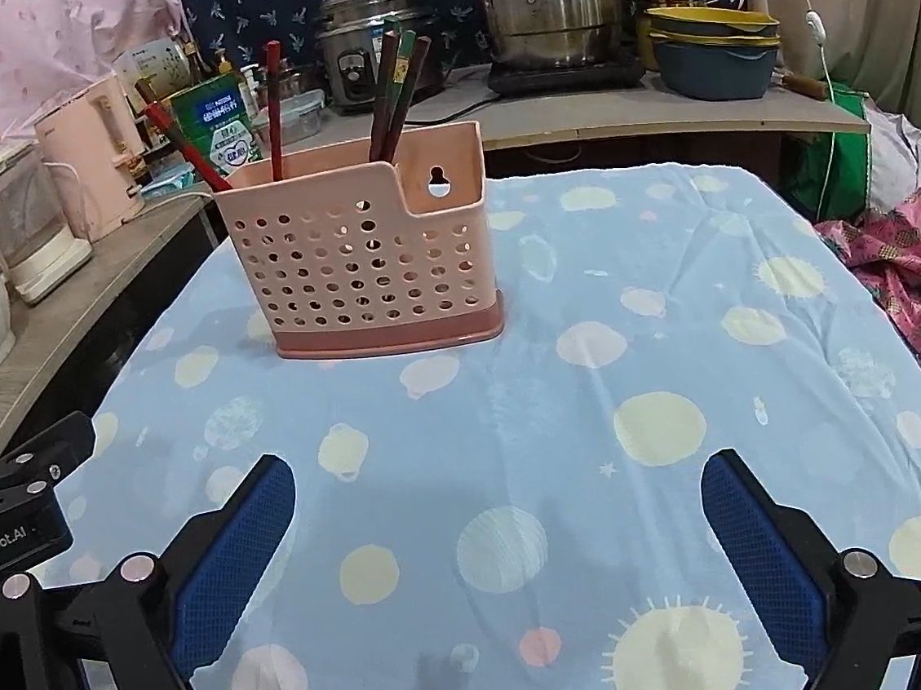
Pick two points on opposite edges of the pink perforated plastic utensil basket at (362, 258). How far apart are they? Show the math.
True span ≈ 15.9 cm
Edges: (344, 142), (377, 354)
Apparent span = √((377 − 344)² + (354 − 142)²) = 215 px
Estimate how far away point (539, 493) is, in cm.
25.9
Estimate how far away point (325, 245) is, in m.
0.32
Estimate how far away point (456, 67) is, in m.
1.18
